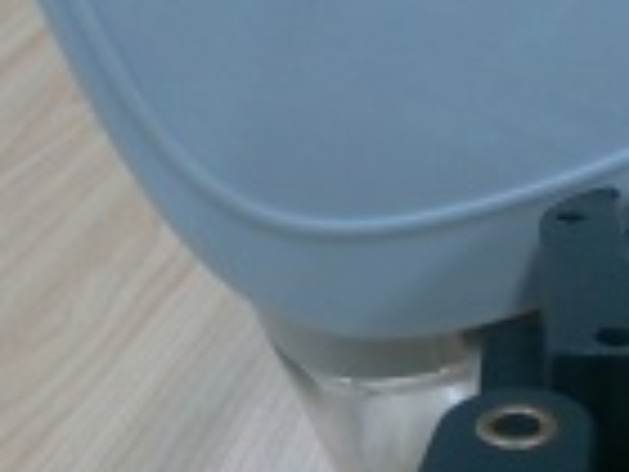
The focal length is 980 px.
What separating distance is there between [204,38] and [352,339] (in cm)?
3.7

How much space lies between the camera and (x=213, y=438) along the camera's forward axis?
228 mm

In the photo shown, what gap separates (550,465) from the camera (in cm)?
6.8

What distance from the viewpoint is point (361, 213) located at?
0.110 meters

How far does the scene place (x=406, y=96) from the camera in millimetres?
104

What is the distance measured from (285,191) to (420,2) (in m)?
0.024

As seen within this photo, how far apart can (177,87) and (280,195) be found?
15 mm

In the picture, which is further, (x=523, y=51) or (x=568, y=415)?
(x=523, y=51)

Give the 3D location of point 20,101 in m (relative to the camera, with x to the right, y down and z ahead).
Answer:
(-0.090, -0.043, 0.348)

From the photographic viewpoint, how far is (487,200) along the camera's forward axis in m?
0.112

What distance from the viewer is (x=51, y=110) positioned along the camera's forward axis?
0.340 metres

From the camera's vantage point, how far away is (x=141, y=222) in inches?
11.36

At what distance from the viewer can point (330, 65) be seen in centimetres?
10.3

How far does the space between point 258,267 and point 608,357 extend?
0.045 metres

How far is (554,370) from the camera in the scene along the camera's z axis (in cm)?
7.8

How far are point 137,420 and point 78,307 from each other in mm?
44

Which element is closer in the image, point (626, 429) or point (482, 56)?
point (626, 429)

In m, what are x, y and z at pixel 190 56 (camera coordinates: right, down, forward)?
(-0.011, -0.017, 0.101)

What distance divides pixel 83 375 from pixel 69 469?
0.027 metres

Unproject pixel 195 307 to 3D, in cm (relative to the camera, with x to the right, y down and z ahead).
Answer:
(-2.8, 1.8, 25.9)
